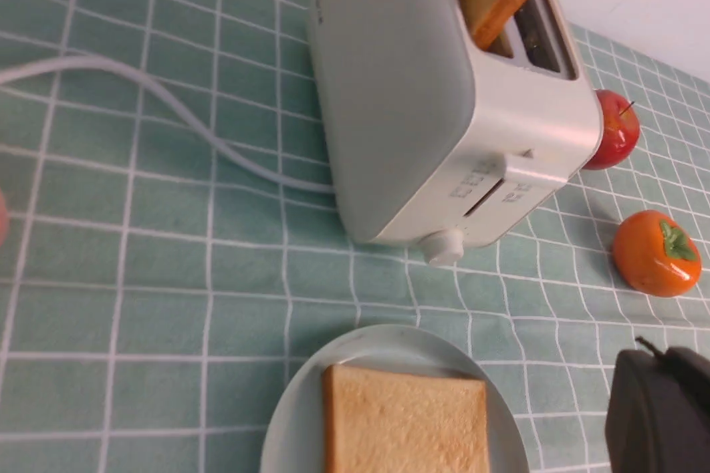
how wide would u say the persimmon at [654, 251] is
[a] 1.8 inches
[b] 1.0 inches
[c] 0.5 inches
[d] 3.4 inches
[d] 3.4 inches

